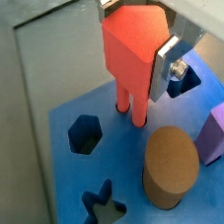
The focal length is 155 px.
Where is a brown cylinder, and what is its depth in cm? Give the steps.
Position in the image: (170, 168)
Edge pixels: (144, 167), (198, 167)
Apparent size = 198 - 144 = 54 px
Physical size ≈ 4.0 cm
Depth = focal length · physical size / apparent size = 155 · 4.0 / 54 = 11.5 cm
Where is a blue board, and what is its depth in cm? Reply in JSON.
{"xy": [61, 182], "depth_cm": 16.2}
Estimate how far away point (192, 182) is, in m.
0.108
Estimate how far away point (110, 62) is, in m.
0.144
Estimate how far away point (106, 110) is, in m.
0.202
